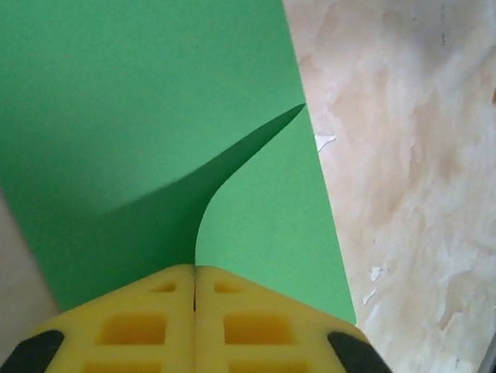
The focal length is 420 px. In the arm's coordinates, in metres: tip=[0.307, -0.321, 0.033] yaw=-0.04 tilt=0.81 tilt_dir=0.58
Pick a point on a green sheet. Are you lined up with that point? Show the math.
Green sheet: pixel (99, 12)
Going straight down, the gripper lands at: (148, 266)
Offset right in the picture ≈ -0.014 m
Offset up in the picture ≈ 0.061 m
Picture right, in the arm's axes = (cos(yaw), sin(yaw)) = (cos(-0.04), sin(-0.04)) = (0.999, -0.040)
Picture up, in the arm's axes = (-sin(yaw), cos(yaw)) = (0.040, 0.999)
Move = offset right · picture right + offset up · picture up = -0.014 · (0.999, -0.040) + 0.061 · (0.040, 0.999) = (-0.012, 0.061) m
Target = tip + move = (0.307, -0.321) + (-0.012, 0.061) = (0.295, -0.260) m
Length of the move = √((-0.012)² + 0.061²) = 0.062 m
Lined up (within 0.02 m)? 0.062 ≥ 0.02, so no
